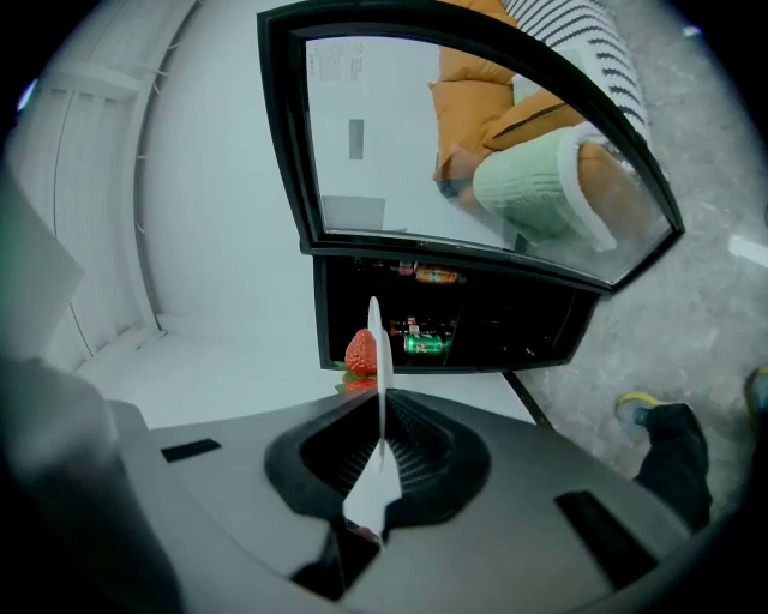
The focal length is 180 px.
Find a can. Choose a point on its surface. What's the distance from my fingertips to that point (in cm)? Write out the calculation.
Where the fingertips would meet: pixel (373, 388), depth ≈ 10.7 cm
Can: pixel (423, 344), depth ≈ 55.7 cm
Ahead = object depth − fingertip depth = 55.7 − 10.7 = 45.0 cm
Right of the fingertips ≈ 12.8 cm
Down from the fingertips ≈ 7.8 cm
Straight-line distance = √(ahead² + right² + down²) = √(45.0² + 12.8² + 7.8²) = 47.4 cm
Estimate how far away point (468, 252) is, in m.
0.356
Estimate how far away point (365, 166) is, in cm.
23.6
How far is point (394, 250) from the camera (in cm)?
34.6
